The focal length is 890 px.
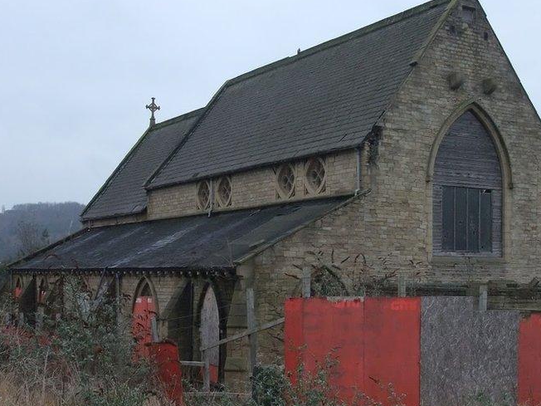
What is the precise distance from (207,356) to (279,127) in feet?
41.8

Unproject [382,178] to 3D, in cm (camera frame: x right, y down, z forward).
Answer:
(285, -61, 2248)

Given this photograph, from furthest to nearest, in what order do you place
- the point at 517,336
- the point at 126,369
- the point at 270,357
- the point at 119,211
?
1. the point at 119,211
2. the point at 270,357
3. the point at 517,336
4. the point at 126,369

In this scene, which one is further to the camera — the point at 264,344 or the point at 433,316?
the point at 264,344

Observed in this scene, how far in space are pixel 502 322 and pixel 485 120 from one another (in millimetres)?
10797

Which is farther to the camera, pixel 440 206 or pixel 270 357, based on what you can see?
pixel 440 206

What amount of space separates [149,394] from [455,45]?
14.9 metres

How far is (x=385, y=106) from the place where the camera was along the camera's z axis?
22.8 metres

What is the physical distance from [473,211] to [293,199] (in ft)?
16.6

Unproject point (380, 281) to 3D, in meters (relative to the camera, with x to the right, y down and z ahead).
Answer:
(2.69, 1.93, 21.67)

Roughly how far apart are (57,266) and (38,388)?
66.7 ft

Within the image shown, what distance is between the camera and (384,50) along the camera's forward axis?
2634 cm

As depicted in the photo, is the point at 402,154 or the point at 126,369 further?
the point at 402,154

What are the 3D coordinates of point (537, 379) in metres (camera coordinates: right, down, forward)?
(4.65, 3.07, 15.25)

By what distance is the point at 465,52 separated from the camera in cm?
2409

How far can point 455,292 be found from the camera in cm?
2084

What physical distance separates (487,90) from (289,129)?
6.25 metres

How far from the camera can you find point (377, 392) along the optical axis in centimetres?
1373

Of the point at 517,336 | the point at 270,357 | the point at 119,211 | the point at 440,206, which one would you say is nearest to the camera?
the point at 517,336

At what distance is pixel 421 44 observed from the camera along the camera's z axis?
24119mm

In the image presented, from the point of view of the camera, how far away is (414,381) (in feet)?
45.4

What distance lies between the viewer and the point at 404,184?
899 inches

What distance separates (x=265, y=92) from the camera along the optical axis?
3299 centimetres
